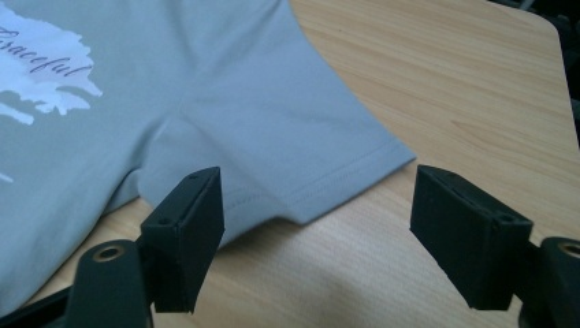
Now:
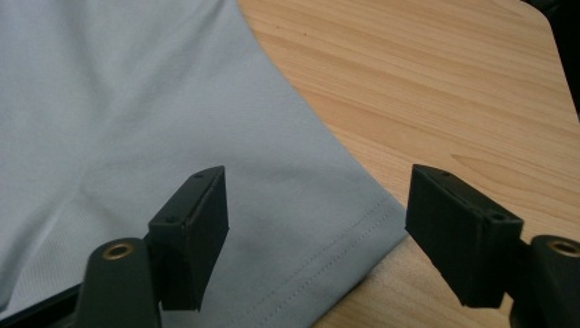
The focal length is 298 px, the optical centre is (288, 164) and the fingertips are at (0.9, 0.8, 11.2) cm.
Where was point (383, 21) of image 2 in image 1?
[406, 24]
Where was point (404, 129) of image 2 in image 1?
[413, 100]
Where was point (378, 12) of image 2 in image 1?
[402, 18]
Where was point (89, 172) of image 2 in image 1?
[185, 103]
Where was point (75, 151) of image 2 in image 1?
[176, 90]
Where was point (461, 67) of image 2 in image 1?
[469, 61]
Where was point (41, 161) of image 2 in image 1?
[155, 94]
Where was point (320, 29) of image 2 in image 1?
[353, 27]
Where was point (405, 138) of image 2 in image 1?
[414, 106]
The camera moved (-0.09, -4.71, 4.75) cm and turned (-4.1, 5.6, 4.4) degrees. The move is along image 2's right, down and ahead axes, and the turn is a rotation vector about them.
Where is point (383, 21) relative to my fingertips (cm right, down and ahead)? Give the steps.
Match in image 1: (406, 24)
Lens distortion: small
Corrected for the turn = (406, 24) rotated by (4.1, -5.6, -4.4) degrees = (365, -6)
Disparity in y = -6 - 21 = -27 px
Pixels from centre = -6 - 164 = -170 px
Depth = (focal length · move down - pixels from centre · move ahead) / disparity = (298 · (-4.71) - (-170) · 4.75) / (-27) = (-1403.58 - (-807.5)) / (-27) = -596.08 / (-27) = 22.1 cm
Right of the camera ≈ 7.1 cm
Down from the camera ≈ -10.8 cm
From the fingertips = (right, down, depth) - fingertips = (7.1, -10.8, 22.1) - (0.9, 0.8, 11.2) = (6.2, -11.6, 10.9) cm
Is that point where the fingertips would close? no
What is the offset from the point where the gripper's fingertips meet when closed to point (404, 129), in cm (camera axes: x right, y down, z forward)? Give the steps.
Match in image 1: (413, 100)
Lens distortion: small
Corrected for the turn = (413, 100) rotated by (4.1, -5.6, -4.4) degrees = (376, 72)
Disparity in y = 72 - 129 = -57 px
Pixels from centre = 72 - 164 = -92 px
Depth = (focal length · move down - pixels from centre · move ahead) / disparity = (298 · (-4.71) - (-92) · 4.75) / (-57) = (-1403.58 - (-437)) / (-57) = -966.58 / (-57) = 17.0 cm
Right of the camera = (x - centre x) · depth / focal length = (404 - 288) · 17.0 / 298 = 6.6 cm
Down from the camera = (y - centre y) · depth / focal length = (129 - 164) · 17.0 / 298 = -2.0 cm
From the fingertips = (right, down, depth) - fingertips = (6.6, -2.0, 17.0) - (0.9, 0.8, 11.2) = (5.7, -2.8, 5.8) cm
Is that point where the fingertips would close? no
